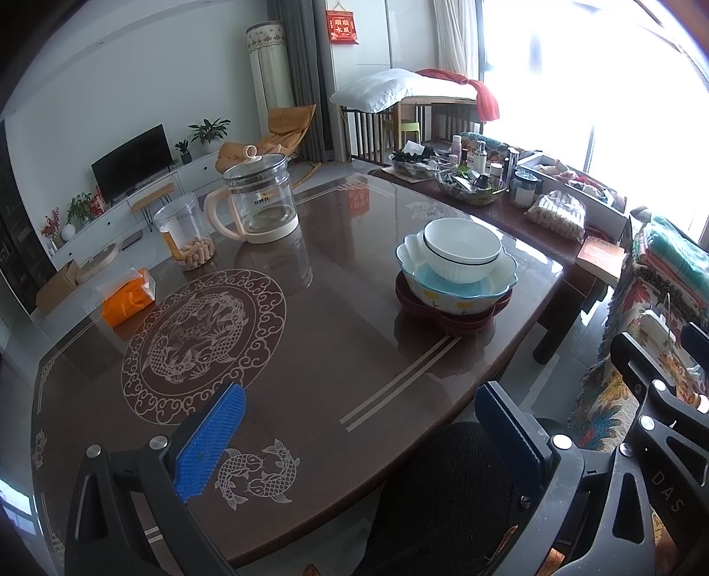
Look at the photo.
Prompt: What's the range from the camera to pixel column 149, row 437?
Response: From the viewpoint of this photo, pixel column 149, row 437 is 28.6 centimeters away.

Prompt: What's the range from the camera to pixel column 345, row 316?
Response: From the viewpoint of this photo, pixel column 345, row 316 is 42.9 centimeters away.

Prompt: What's the range from the camera to pixel column 159, row 120?
Response: From the viewpoint of this photo, pixel column 159, row 120 is 169.3 centimeters away.

Prompt: What's the range from the camera to pixel column 533, row 447?
Response: From the viewpoint of this photo, pixel column 533, row 447 is 6.3 centimeters away.

Prompt: What's the range from the camera to pixel column 577, row 231?
Response: From the viewpoint of this photo, pixel column 577, row 231 is 61.1 centimeters away.

